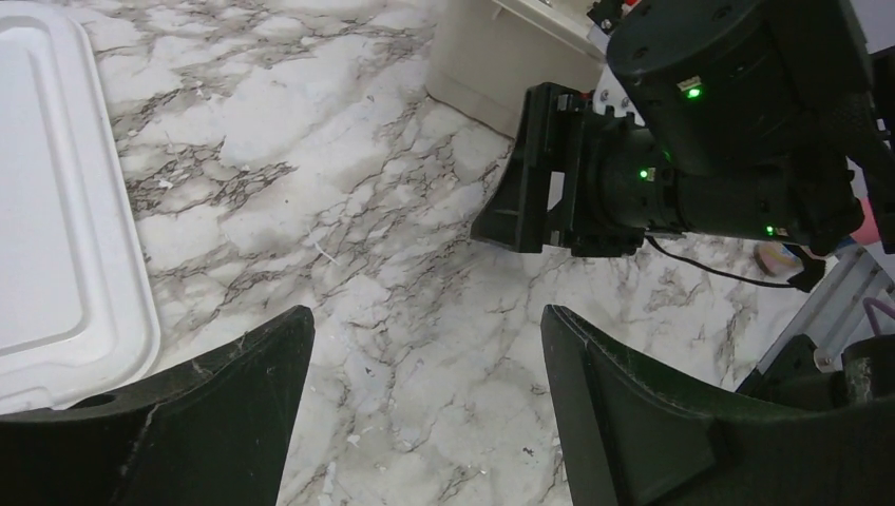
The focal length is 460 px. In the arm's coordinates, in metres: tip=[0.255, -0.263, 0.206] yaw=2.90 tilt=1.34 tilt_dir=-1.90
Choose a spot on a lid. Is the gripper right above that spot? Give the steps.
Lid: pixel (79, 320)
Where the gripper would land: (340, 402)
Gap right in the image ≈ -0.155 m
Gap up in the image ≈ 0.036 m
Image right, in the arm's axes = (cos(yaw), sin(yaw)) = (cos(2.90), sin(2.90)) = (-0.971, 0.239)
Image up, in the arm's axes = (-sin(yaw), cos(yaw)) = (-0.239, -0.971)
Move = gap right × image right + gap up × image up = -0.155 × (-0.971, 0.239) + 0.036 × (-0.239, -0.971) = (0.142, -0.072) m
New position = tip + move = (0.255, -0.263) + (0.142, -0.072) = (0.397, -0.335) m
Distance to move = √(0.142² + (-0.072)²) = 0.159 m
Lined up (within 0.02 m)? 0.159 ≥ 0.02, so no
